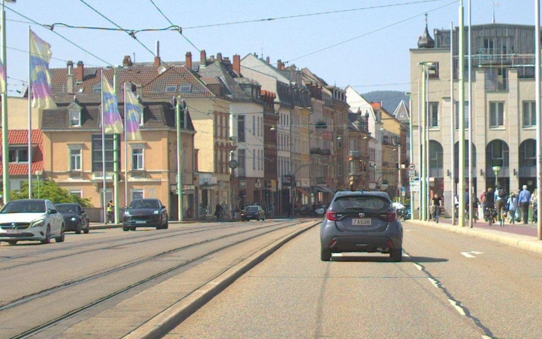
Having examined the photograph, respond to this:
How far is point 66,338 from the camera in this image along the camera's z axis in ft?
53.3

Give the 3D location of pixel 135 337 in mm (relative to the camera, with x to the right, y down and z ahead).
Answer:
(-1242, 1527, 16087)

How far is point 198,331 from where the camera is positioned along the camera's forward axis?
17.8 meters

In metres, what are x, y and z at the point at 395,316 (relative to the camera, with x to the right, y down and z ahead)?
(1.44, 1.68, 20.15)

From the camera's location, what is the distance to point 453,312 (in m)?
20.8

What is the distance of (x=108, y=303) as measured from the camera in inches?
849

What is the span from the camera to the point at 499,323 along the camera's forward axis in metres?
19.2

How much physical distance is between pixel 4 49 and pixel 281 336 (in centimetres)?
5960

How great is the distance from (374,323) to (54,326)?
348cm

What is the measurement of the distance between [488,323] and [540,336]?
4.94 feet

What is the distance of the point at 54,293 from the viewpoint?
77.6ft

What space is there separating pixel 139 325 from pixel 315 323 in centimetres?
227

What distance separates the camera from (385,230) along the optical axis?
35.9 meters

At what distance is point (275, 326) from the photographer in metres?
18.5

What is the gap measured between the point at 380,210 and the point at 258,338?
18.9m

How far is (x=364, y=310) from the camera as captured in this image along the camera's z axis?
827 inches

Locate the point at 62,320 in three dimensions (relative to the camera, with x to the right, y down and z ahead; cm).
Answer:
(-220, 159, 1863)
